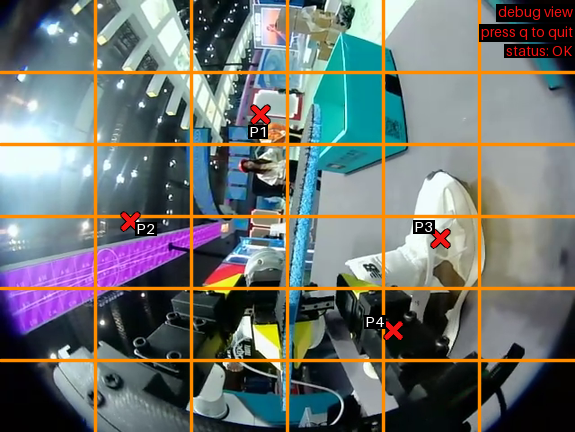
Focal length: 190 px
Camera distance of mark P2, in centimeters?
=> 448.8
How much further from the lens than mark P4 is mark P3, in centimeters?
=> 10.7
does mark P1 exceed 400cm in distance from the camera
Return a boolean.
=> true
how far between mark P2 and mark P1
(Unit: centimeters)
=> 625.8
